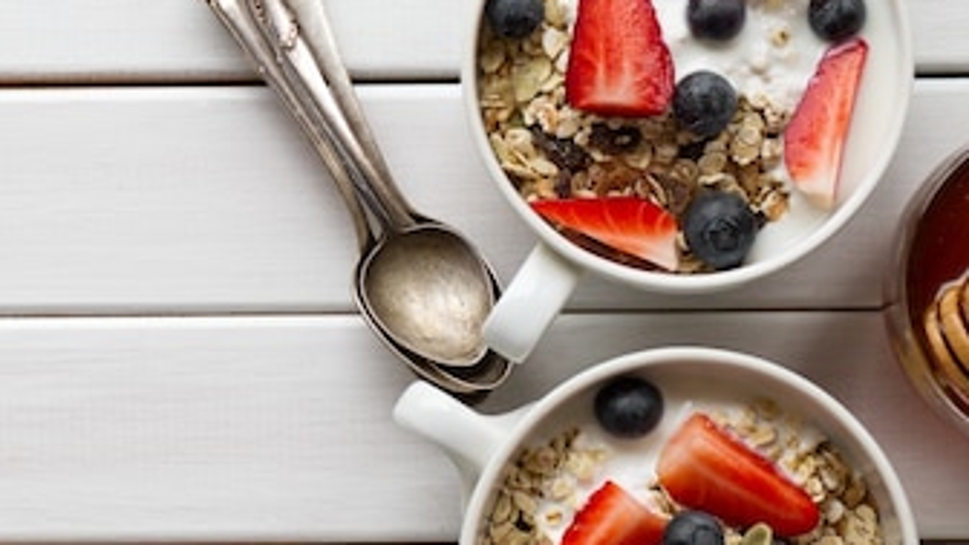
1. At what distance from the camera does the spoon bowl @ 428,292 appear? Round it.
73 centimeters
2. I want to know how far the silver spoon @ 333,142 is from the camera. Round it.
73 centimeters
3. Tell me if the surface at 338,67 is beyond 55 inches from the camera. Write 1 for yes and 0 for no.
0
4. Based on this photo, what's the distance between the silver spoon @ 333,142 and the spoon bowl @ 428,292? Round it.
4 centimeters
